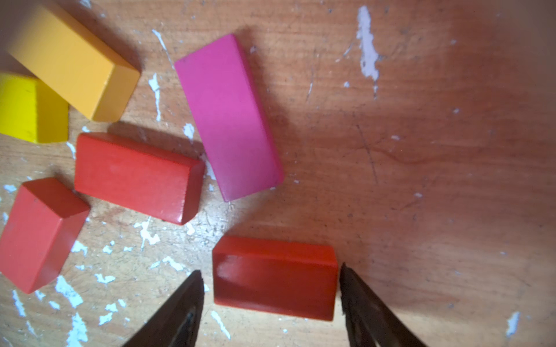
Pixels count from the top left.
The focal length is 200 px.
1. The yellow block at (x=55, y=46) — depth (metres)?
~0.085 metres
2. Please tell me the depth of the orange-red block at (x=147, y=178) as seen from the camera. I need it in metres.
~0.091 metres
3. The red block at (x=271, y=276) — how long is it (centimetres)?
~5.7 centimetres
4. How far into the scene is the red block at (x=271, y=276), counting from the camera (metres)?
~0.089 metres
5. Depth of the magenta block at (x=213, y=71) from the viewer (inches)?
~3.1 inches
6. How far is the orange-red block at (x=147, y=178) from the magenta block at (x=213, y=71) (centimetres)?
~5.5 centimetres
